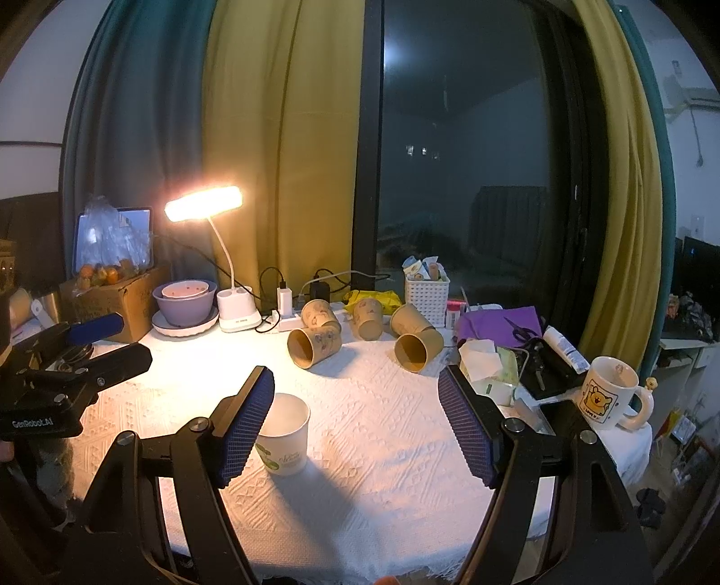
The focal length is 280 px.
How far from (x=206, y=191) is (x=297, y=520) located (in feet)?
1.66

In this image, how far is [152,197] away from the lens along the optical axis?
0.49 metres

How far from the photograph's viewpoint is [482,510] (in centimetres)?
20.3

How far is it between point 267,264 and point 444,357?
43.6 centimetres

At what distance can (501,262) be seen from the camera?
2.389 ft

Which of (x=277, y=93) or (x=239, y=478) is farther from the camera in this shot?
(x=277, y=93)

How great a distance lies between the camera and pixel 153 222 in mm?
559

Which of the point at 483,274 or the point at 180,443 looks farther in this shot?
the point at 483,274

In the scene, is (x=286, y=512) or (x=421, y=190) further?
(x=421, y=190)

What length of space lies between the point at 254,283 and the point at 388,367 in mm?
362

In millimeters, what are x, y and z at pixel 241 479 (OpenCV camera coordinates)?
(-128, 205, 241)

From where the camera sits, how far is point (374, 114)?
0.48 meters

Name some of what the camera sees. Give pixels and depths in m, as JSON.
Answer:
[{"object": "tissue pack", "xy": [488, 367], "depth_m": 0.366}, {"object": "white cloth-covered table", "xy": [383, 450], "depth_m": 0.300}, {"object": "white basket", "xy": [426, 293], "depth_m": 0.614}, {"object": "purple cloth", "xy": [497, 324], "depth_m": 0.562}, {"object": "lit desk lamp", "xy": [204, 204], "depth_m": 0.432}, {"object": "cardboard box", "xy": [119, 299], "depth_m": 0.421}]

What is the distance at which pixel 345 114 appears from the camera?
0.44 m

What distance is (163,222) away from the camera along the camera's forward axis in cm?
56.9

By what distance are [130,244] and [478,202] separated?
34.94 inches

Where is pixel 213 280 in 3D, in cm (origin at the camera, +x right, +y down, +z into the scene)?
(-35.7, -3.7, 63.1)

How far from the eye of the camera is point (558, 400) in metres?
0.34
